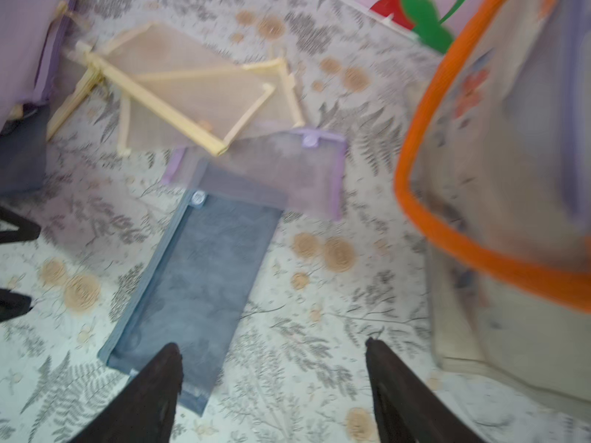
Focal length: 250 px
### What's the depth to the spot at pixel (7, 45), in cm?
Close to 25.4 centimetres.

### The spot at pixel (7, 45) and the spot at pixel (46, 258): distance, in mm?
Close to 236 millimetres.

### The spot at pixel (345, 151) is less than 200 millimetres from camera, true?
No

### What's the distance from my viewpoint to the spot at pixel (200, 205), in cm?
Approximately 29.3 centimetres.

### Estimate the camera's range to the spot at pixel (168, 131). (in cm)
It's 30.8 centimetres away.

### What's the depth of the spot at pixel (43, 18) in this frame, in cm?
That's 27.1 centimetres.

